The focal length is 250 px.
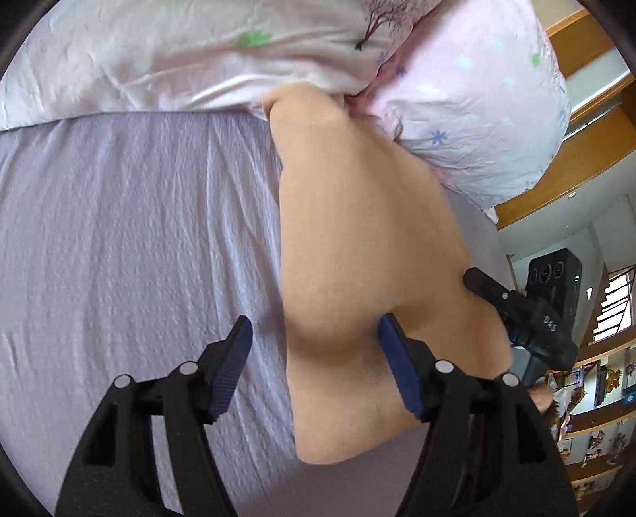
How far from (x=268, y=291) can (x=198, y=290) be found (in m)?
0.04

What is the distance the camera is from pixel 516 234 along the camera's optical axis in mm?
1454

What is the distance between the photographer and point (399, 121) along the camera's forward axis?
7.75 inches

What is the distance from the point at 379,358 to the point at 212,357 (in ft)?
0.27

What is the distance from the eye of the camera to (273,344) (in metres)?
0.13

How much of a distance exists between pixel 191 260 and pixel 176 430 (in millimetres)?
95

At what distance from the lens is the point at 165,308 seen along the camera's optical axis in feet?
0.34

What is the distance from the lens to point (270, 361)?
0.12m

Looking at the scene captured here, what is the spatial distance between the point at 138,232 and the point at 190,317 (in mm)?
57

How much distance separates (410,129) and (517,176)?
222mm

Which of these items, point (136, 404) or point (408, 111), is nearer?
point (136, 404)

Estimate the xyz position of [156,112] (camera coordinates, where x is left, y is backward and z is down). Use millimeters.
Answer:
(118, -125, -108)

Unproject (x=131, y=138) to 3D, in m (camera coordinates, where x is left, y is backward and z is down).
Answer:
(0.122, -0.110, -0.079)

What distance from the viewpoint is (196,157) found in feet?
0.44

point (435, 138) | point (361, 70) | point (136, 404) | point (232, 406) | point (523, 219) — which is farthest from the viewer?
point (523, 219)

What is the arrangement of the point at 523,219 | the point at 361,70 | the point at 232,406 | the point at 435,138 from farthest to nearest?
1. the point at 523,219
2. the point at 435,138
3. the point at 361,70
4. the point at 232,406

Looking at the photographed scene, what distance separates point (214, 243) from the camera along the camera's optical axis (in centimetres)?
13.1

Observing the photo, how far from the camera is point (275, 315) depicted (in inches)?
5.35

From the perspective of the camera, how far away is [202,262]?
4.87 inches

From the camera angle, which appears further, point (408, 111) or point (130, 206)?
point (408, 111)

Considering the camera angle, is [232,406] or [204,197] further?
[204,197]

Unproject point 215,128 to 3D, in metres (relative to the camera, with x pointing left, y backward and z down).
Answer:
(0.074, -0.148, -0.095)

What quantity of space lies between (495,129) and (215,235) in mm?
289
